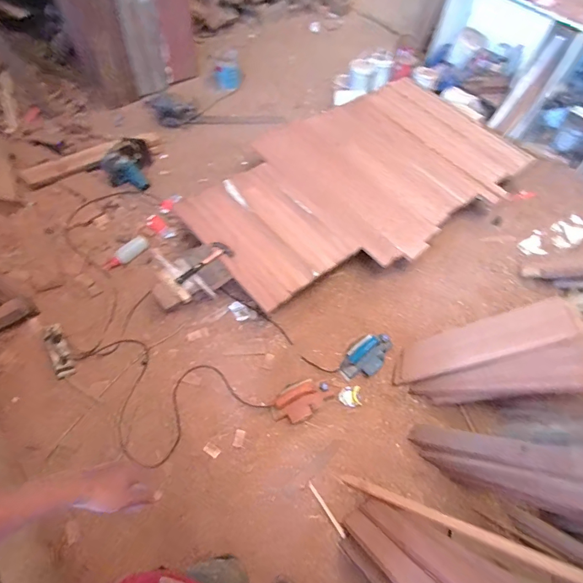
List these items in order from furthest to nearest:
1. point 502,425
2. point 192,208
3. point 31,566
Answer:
point 192,208
point 502,425
point 31,566

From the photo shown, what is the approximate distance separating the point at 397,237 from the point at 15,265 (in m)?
1.860

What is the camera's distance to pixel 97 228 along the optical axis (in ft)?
7.193

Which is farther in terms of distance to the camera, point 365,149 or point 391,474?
point 365,149

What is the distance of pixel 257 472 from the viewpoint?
1454 millimetres

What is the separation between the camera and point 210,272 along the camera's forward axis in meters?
1.728

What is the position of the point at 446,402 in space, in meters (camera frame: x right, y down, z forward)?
(0.668, 0.478, 1.625)

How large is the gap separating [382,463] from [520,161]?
209.3 centimetres

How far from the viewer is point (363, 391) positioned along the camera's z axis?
1669 mm

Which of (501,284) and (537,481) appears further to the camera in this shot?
(501,284)

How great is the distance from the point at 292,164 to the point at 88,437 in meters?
1.801

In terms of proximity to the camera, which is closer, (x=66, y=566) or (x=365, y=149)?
(x=66, y=566)

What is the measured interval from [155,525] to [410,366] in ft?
3.929

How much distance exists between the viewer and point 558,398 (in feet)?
4.282

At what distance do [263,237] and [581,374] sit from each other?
142.9 cm

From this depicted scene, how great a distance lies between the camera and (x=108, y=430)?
1.544m

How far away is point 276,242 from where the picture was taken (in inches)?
77.85

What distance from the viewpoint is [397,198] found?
7.368ft

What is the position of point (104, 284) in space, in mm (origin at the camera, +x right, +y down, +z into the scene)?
(-944, -34, 1972)

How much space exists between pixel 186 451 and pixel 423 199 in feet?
6.000

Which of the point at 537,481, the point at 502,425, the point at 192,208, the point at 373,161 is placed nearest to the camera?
the point at 537,481

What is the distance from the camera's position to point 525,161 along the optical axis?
2442 millimetres

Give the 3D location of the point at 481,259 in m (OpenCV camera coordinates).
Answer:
(1.051, -0.178, 2.096)
